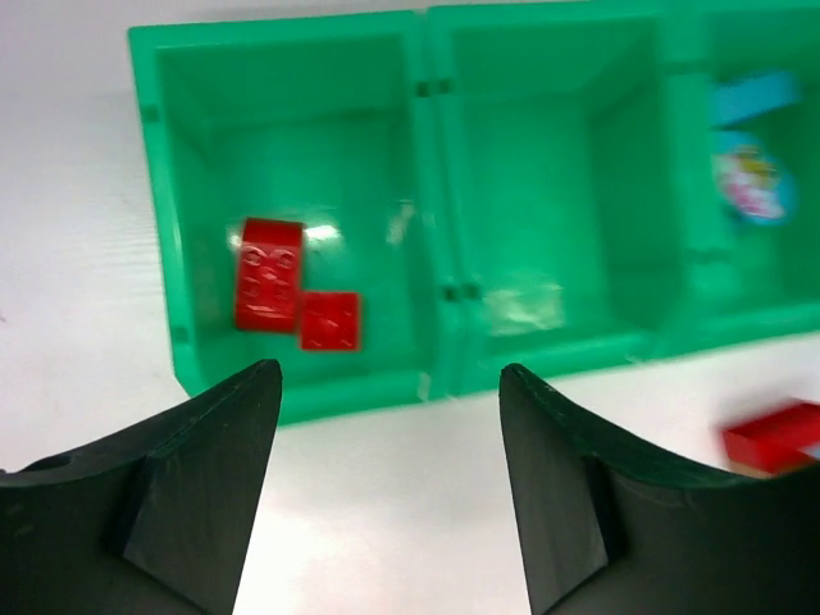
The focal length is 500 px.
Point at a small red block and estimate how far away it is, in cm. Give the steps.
Pixel: (331, 314)
Endpoints: (301, 321), (359, 321)
Span in the image = 359 − 301 = 58 px
Actual span ≈ 3.0 cm
Distance = focal length × actual span / span in the image = 500 × 3.0 / 58 = 25.9 cm
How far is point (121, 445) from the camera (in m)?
0.083
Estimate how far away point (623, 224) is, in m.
0.275
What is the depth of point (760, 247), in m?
0.319
